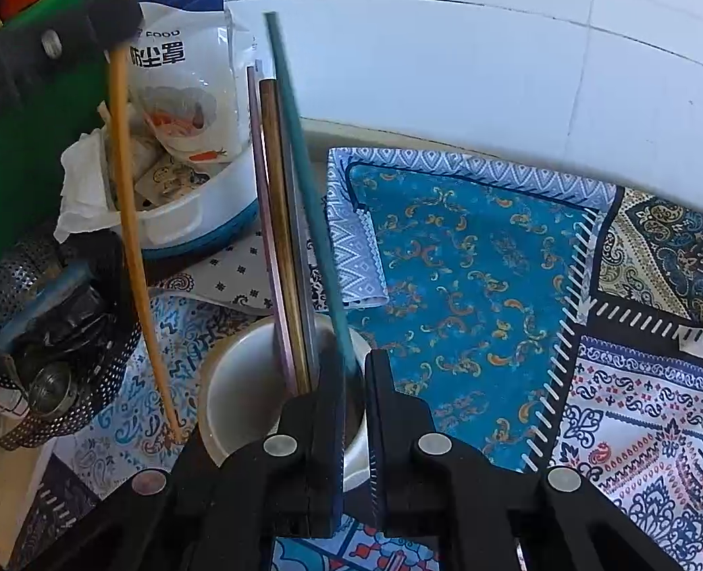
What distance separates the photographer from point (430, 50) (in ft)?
0.829

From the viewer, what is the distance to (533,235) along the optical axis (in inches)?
12.35

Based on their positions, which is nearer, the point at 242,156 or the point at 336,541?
the point at 336,541

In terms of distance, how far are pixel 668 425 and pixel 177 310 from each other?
1.275 ft

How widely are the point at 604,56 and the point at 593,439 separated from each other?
244 millimetres

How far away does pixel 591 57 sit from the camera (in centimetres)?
19.8

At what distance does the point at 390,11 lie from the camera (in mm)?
237

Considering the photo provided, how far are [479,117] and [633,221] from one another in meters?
0.144

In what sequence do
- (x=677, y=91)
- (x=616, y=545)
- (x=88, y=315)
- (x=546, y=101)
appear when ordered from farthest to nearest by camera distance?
(x=88, y=315) → (x=546, y=101) → (x=677, y=91) → (x=616, y=545)

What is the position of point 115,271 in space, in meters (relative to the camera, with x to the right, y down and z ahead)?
(-0.181, -0.009, 0.283)

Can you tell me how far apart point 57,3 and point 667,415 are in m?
0.594

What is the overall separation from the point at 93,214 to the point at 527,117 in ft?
1.049

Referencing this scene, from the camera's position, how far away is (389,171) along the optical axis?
0.348m

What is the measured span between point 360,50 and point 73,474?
412mm

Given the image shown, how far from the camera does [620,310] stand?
0.269 metres

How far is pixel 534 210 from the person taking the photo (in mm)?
312

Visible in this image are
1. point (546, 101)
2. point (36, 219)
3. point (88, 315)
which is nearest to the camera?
point (546, 101)

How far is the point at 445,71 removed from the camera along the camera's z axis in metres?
0.263

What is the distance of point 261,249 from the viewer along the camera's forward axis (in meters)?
0.336

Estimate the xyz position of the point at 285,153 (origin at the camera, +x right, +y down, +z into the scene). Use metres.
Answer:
(-0.028, -0.056, 0.169)

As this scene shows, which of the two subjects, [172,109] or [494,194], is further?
[494,194]

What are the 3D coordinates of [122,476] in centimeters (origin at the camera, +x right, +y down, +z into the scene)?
(-17.5, 15.1, 26.3)

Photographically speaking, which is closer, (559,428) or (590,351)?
(559,428)
